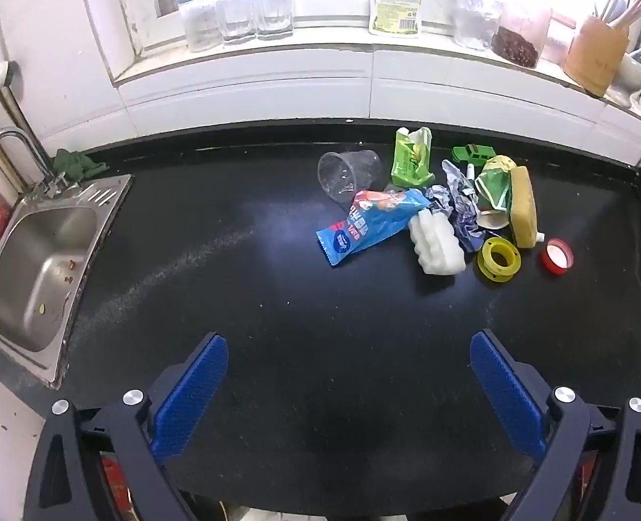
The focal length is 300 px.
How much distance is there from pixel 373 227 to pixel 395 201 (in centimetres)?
4.1

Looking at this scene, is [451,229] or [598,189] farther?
[598,189]

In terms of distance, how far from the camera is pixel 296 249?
14.60 inches

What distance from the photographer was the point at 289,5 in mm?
343

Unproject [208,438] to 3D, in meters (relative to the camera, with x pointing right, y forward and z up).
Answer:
(-0.121, 0.259, -0.185)

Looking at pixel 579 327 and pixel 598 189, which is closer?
pixel 579 327

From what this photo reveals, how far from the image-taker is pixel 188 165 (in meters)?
0.473

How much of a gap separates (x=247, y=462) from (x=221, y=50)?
53.2cm

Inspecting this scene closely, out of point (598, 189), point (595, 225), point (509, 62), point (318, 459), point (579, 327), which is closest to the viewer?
point (318, 459)

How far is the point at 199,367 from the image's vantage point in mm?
92

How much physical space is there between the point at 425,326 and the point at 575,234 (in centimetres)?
31.8

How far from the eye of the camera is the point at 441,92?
382 mm

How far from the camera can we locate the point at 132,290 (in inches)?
13.90

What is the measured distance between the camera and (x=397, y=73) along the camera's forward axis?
0.368 metres

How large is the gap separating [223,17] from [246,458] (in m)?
0.597

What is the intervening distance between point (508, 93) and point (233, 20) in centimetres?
45.8

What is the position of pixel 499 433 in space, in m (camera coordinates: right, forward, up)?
(0.184, 0.237, -0.187)

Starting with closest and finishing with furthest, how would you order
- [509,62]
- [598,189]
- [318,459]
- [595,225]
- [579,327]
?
1. [318,459]
2. [579,327]
3. [509,62]
4. [595,225]
5. [598,189]

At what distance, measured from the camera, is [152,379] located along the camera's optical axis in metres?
0.292

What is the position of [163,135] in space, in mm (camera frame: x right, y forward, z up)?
(-299, 472, 228)

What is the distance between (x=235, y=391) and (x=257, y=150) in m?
0.372

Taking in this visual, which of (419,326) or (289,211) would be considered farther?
(289,211)

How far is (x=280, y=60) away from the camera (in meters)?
0.364
